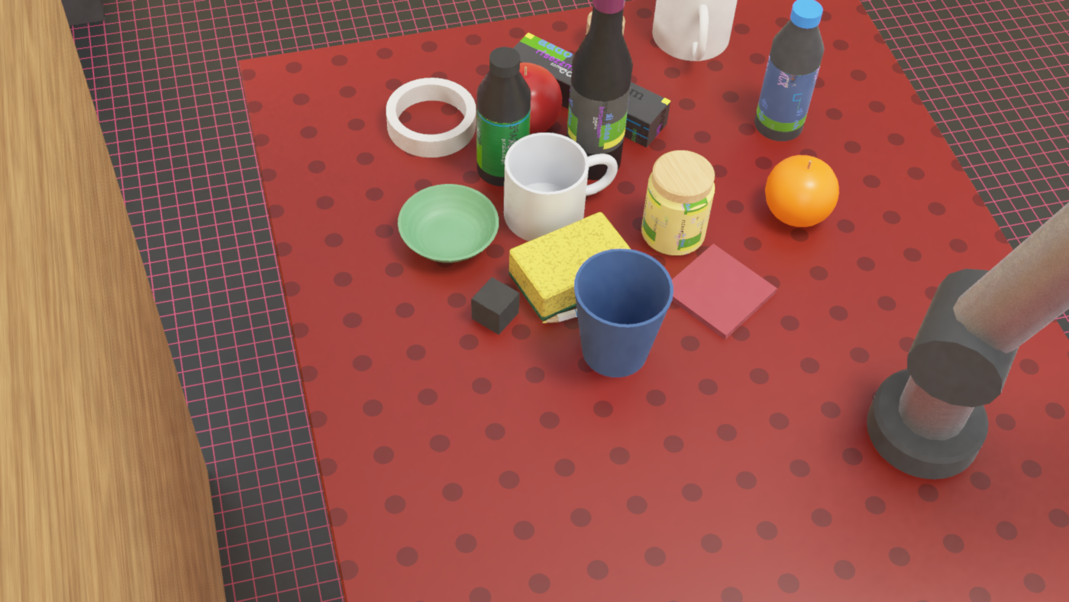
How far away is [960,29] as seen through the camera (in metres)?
2.891

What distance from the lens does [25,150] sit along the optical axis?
1.001 meters

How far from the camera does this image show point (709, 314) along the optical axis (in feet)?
4.317

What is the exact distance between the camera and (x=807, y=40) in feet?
4.493

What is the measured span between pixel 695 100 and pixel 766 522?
52.4 centimetres

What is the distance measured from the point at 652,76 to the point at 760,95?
133 mm

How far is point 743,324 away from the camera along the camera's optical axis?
1.320 metres

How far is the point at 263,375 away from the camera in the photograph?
2.294m

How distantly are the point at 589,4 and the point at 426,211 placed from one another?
1.629m

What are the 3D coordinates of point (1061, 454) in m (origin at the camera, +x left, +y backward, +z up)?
(-0.484, -1.242, -0.141)

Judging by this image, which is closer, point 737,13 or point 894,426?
point 894,426

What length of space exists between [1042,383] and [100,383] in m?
0.866

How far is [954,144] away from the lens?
2683mm

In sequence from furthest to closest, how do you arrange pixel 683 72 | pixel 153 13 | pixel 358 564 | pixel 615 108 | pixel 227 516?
pixel 153 13
pixel 227 516
pixel 683 72
pixel 615 108
pixel 358 564

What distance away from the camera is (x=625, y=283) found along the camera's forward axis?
4.168 feet

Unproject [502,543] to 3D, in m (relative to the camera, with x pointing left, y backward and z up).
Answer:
(0.028, -1.168, -0.209)

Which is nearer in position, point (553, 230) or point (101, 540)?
point (101, 540)
